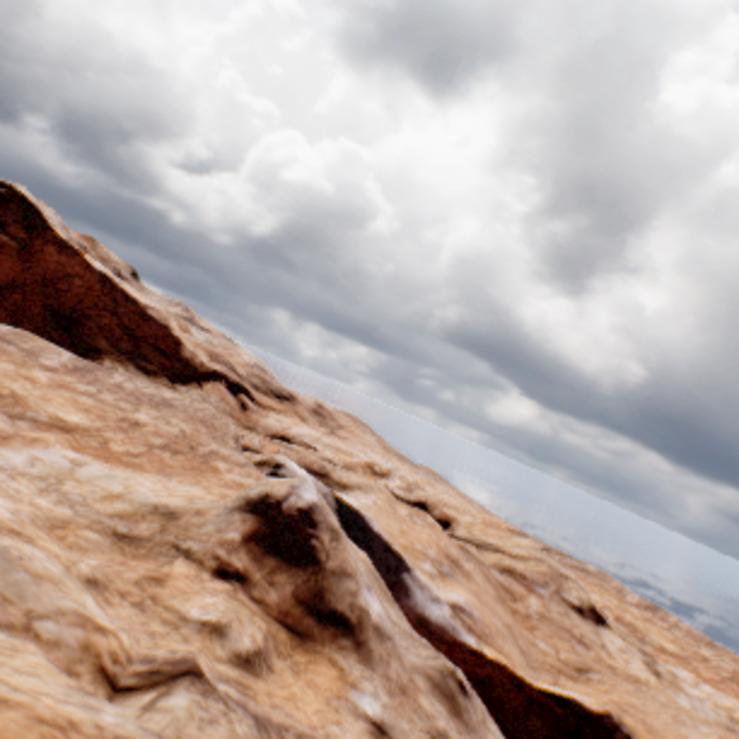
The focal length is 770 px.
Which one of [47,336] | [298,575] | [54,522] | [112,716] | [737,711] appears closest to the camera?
[112,716]

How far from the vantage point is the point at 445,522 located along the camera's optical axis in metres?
43.2

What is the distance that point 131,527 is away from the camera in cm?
1995

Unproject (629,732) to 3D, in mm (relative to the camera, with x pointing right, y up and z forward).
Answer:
(7825, -10967, 25750)

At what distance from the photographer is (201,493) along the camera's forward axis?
81.4ft

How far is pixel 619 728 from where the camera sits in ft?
84.7

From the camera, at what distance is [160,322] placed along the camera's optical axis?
48553 millimetres

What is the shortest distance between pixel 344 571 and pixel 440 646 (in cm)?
781

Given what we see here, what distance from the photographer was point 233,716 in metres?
12.8

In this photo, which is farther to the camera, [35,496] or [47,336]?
[47,336]

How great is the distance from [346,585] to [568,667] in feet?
57.4

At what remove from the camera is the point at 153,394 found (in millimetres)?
31722

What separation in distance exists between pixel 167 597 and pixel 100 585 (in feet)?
5.47

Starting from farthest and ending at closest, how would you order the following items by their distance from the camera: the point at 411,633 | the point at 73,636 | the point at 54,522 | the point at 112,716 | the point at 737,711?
the point at 737,711 → the point at 411,633 → the point at 54,522 → the point at 73,636 → the point at 112,716

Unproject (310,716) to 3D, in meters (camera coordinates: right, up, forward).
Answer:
(-1.24, -6.74, 16.01)

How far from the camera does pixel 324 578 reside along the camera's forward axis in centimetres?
2023

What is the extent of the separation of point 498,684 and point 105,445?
588 inches

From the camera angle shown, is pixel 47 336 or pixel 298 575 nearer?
pixel 298 575

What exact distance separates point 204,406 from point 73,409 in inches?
806

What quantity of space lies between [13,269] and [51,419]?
21.9 meters

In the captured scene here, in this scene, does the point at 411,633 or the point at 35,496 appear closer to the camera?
the point at 35,496

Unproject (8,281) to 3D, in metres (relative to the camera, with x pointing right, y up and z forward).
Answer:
(-21.06, 5.18, 43.16)

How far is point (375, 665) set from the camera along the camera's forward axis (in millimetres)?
19045
